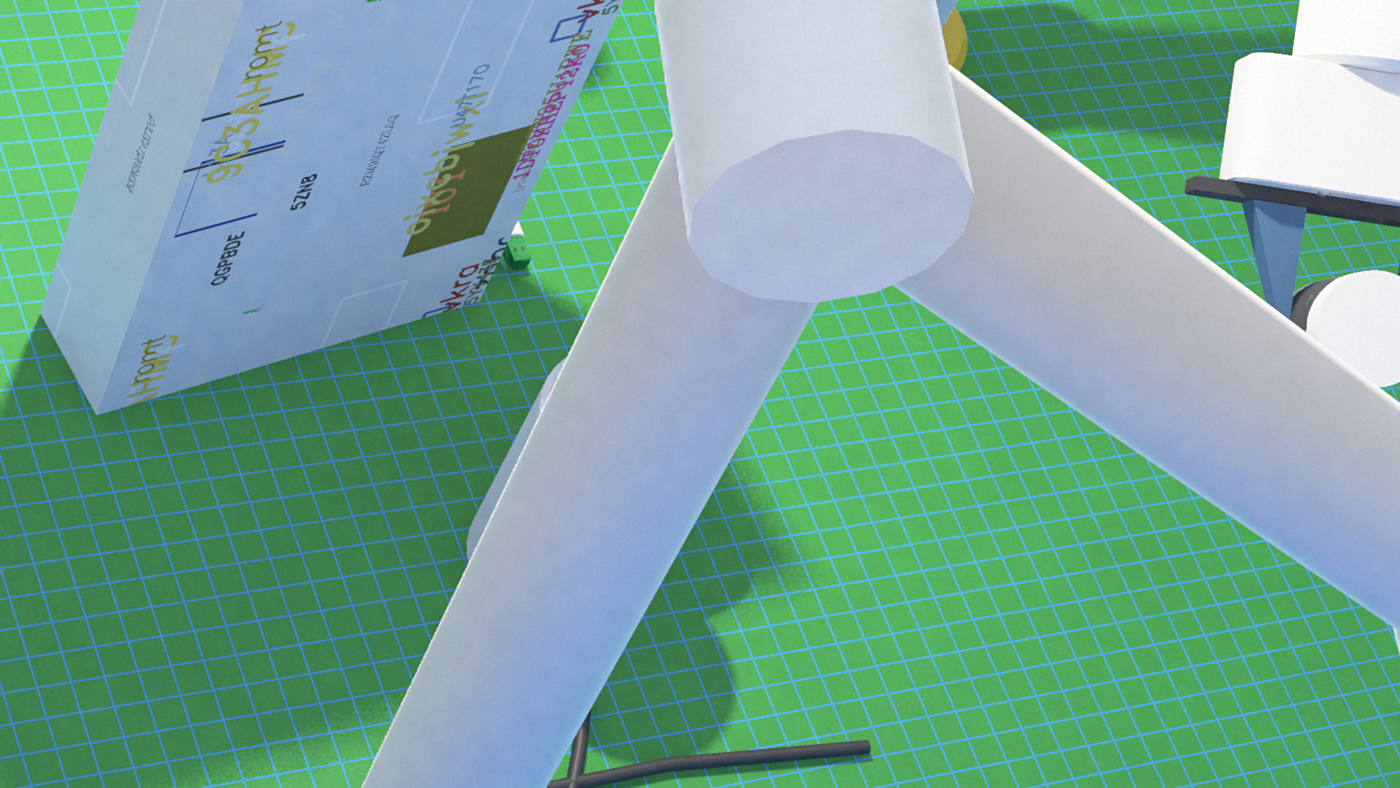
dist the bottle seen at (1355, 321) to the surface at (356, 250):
38 centimeters.
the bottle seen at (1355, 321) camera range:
133 centimeters.
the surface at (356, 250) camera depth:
141 centimeters.
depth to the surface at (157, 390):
142 centimeters.
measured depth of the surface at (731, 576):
147 centimeters.
